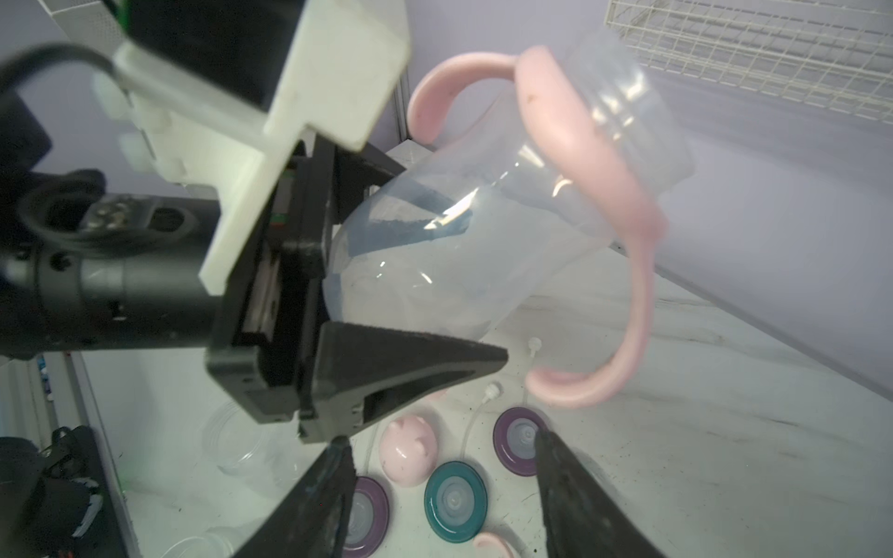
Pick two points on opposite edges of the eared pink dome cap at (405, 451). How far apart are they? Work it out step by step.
Actual size: about 6.7 cm
Edge pixels: (378, 457), (438, 444)
Size in pixels = sqrt((438 - 378)^2 + (457 - 444)^2) = 61 px
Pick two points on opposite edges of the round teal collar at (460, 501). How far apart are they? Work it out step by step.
Actual size: about 6.7 cm
Edge pixels: (424, 501), (488, 501)
Size in pixels = 488 - 424 = 64 px
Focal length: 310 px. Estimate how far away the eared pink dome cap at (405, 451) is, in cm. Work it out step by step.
Distance from the camera = focal length * actual size / size in pixels = 310 * 6.7 / 61 = 34.0 cm
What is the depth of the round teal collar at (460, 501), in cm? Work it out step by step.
Distance from the camera = focal length * actual size / size in pixels = 310 * 6.7 / 64 = 32.5 cm
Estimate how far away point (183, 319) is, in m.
0.11
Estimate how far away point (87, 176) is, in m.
0.11
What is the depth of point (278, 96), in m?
0.07
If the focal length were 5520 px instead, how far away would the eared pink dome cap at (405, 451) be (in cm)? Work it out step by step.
Distance from the camera = focal length * actual size / size in pixels = 5520 * 6.7 / 61 = 606.3 cm
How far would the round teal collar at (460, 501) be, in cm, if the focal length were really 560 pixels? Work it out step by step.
Distance from the camera = focal length * actual size / size in pixels = 560 * 6.7 / 64 = 58.6 cm
